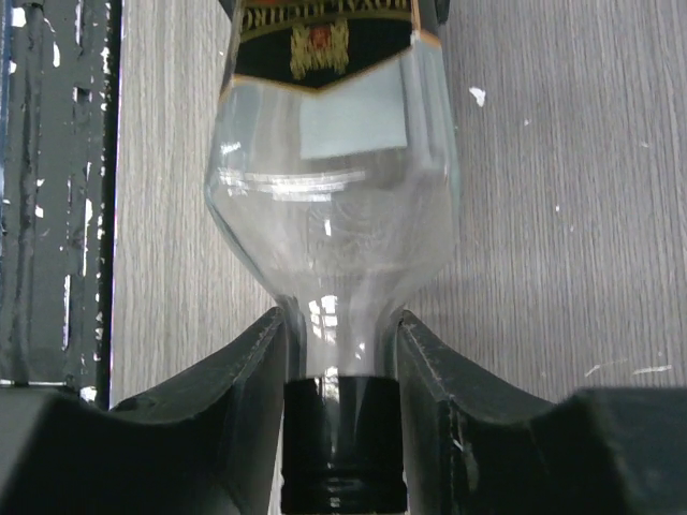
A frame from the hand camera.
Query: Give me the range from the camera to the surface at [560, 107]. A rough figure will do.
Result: Close to 23 cm.
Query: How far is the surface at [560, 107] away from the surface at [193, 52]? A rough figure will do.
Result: Around 19 cm, point to point.
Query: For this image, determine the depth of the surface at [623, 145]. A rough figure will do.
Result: The camera is 22 cm from the surface at [623, 145].
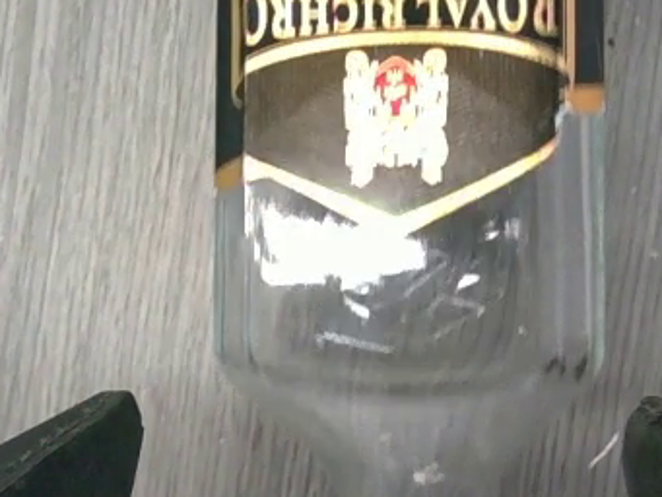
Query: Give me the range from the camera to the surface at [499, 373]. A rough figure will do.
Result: Close to 13 cm.
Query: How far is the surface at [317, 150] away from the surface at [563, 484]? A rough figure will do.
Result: Around 11 cm, point to point.
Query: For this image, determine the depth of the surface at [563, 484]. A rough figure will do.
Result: The camera is 19 cm from the surface at [563, 484].
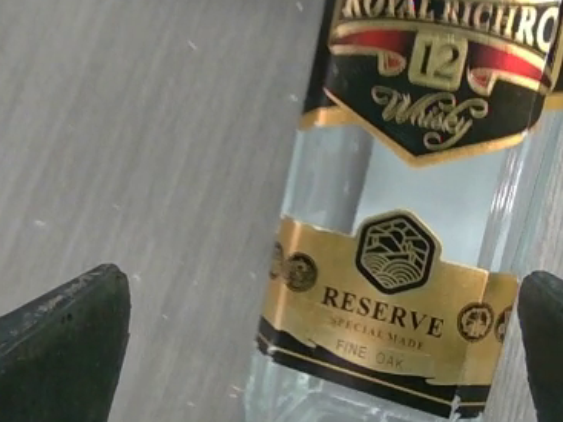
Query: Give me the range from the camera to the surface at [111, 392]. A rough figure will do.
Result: Close to 14 cm.
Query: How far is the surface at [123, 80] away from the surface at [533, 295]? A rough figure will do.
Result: Around 22 cm, point to point.
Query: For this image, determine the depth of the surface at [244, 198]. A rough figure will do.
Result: The camera is 28 cm from the surface at [244, 198].
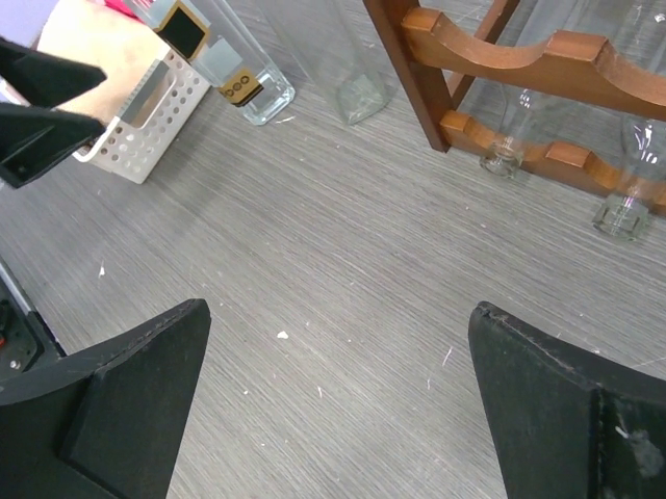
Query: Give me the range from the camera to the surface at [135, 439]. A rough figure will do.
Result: Close to 10 cm.
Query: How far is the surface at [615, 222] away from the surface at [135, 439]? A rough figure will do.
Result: Around 31 cm, point to point.
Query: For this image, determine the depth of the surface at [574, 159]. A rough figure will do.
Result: The camera is 32 cm from the surface at [574, 159].
